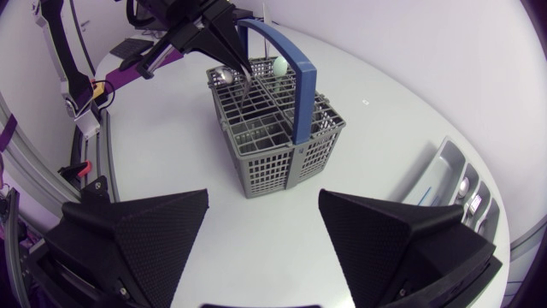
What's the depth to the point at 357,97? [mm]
489mm from the camera.
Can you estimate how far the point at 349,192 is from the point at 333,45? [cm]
Estimated: 70.5cm.
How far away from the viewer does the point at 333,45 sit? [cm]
75.2cm from the camera.
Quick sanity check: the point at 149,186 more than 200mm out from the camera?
Yes.
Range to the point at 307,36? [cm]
Its depth is about 80.1cm.
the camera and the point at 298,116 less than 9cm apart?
No.
